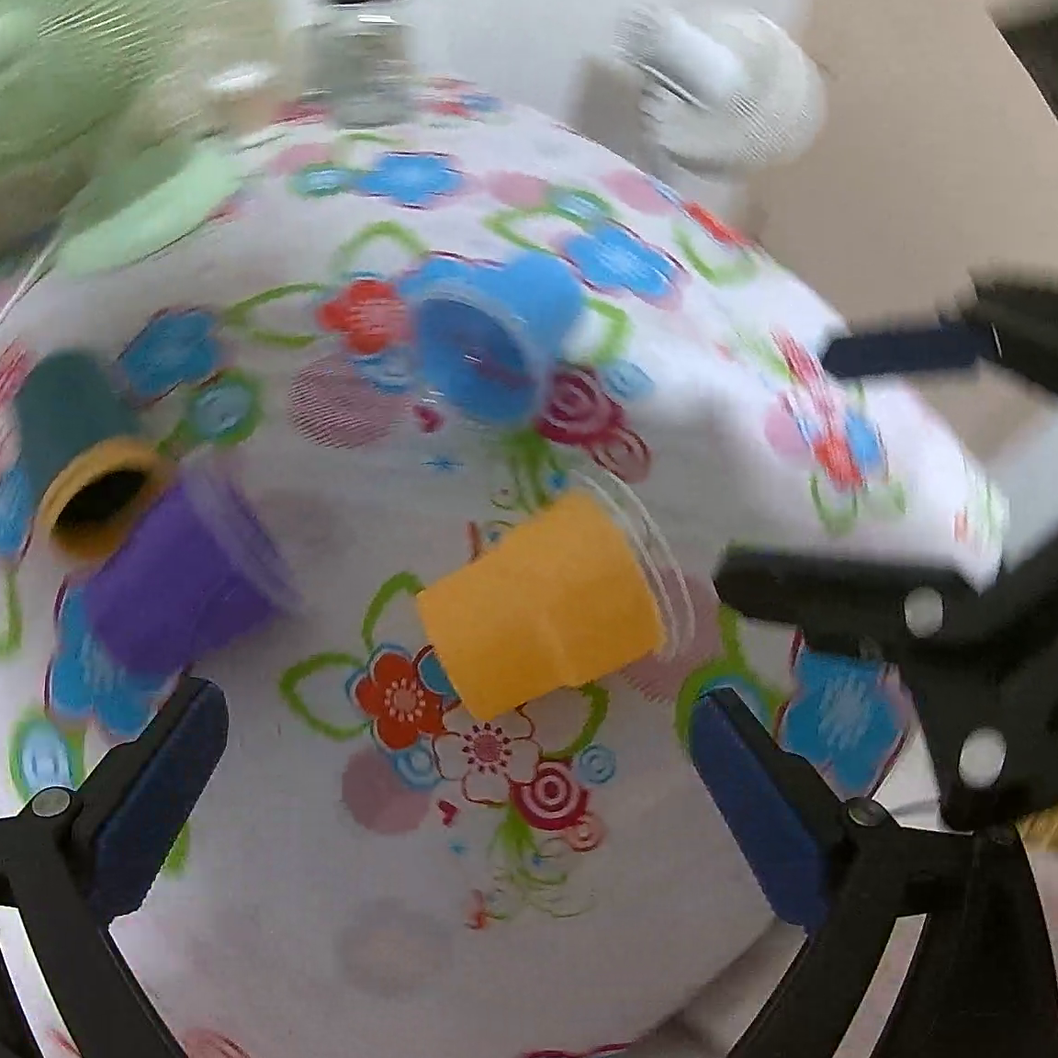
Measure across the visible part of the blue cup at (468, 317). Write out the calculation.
Real span ≈ 6.8 cm
Edges: (415, 294), (558, 357)
Span in the image = √((558 − 415)² + (357 − 294)²) = 156 px
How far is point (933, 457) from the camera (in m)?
0.277
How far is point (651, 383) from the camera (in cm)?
28.9
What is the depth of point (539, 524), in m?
0.190
